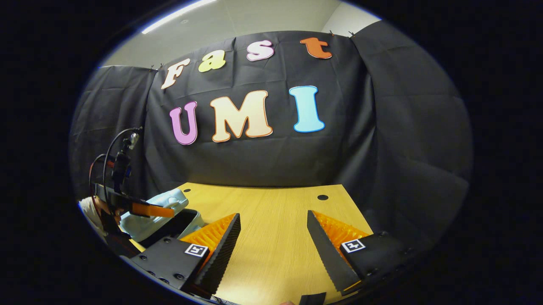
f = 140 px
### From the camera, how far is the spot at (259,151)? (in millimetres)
Approximately 761 millimetres.

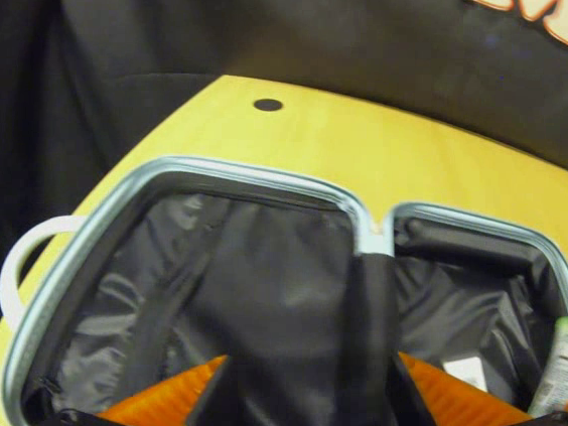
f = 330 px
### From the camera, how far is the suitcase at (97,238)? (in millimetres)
Approximately 241 millimetres.

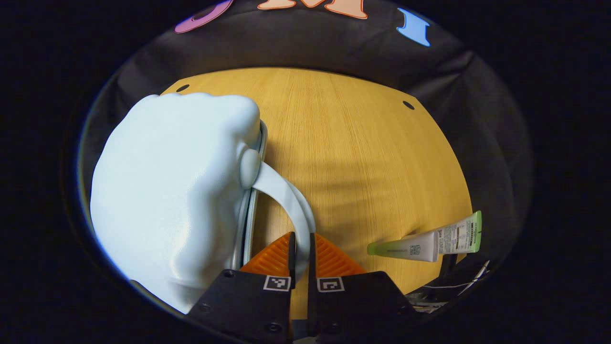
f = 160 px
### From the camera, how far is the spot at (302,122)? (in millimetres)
Approximately 283 millimetres.

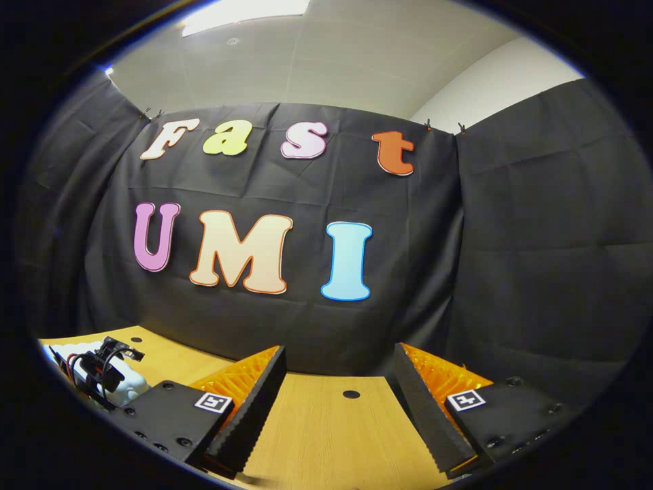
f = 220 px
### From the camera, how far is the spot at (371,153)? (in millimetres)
Approximately 835 millimetres.

